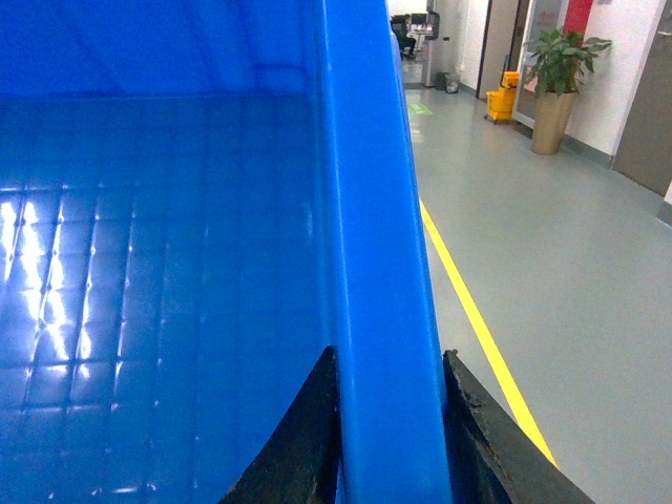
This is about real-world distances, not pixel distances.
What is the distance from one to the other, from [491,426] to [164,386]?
18.6 cm

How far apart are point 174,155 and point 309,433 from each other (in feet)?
0.755

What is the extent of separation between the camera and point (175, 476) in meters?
0.200

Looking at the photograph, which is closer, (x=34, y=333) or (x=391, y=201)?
(x=391, y=201)

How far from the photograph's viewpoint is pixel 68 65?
245mm

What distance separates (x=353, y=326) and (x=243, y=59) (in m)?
0.223

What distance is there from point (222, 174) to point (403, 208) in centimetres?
19.6

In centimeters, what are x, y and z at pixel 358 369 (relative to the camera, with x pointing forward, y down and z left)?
(7.1, 1.8, -0.2)

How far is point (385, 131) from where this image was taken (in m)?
0.085

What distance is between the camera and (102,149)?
0.258 m

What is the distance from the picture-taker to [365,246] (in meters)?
0.078

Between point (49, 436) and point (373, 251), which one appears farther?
point (49, 436)

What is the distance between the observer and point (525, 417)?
3.919 feet

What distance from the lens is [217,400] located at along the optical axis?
209 mm

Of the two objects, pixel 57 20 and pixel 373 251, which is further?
pixel 57 20

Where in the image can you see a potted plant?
(557,62)

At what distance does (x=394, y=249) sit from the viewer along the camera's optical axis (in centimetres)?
7.7

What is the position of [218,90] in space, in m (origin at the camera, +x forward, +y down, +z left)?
(0.267, -0.108, 0.079)
